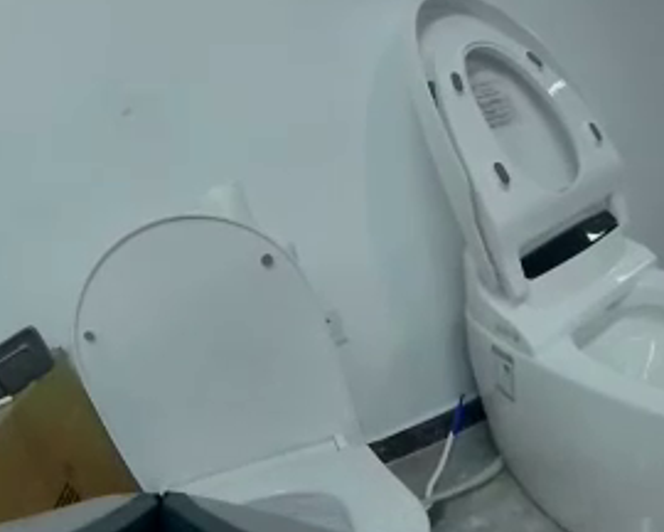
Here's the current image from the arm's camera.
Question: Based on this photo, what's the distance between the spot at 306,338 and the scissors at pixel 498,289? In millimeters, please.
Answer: not in this picture

Question: For this image, determine the depth of the spot at 102,144. In millimeters, please.
Answer: ~652 millimetres

Question: Please report the distance between the lens and the spot at 409,461. In millimeters, please.
Answer: ~1007 millimetres

Question: Quick check: how far is the raised lid at pixel 207,341 from the spot at 148,33? In millimeters, please.
Answer: ~643 millimetres

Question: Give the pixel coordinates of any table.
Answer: table not visible

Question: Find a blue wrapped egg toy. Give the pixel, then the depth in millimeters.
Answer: no blue wrapped egg toy in this image

